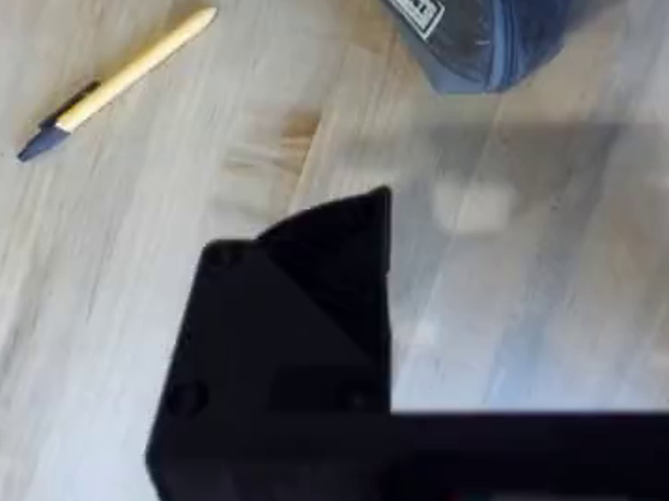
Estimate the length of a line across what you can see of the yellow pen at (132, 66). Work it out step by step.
Real size: about 14.5 cm
Edge pixels: (19, 156), (208, 7)
Size in the image = sqrt((208 - 19)^2 + (156 - 7)^2) = 241 px
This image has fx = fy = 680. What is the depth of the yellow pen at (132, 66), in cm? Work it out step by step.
Distance from the camera = focal length * real size / size in the image = 680 * 14.5 / 241 = 40.9 cm
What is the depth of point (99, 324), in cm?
40.3
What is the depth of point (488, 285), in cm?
37.4
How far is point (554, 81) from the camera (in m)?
0.373
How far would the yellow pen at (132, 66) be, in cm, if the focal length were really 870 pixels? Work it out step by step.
Distance from the camera = focal length * real size / size in the image = 870 * 14.5 / 241 = 52.3 cm
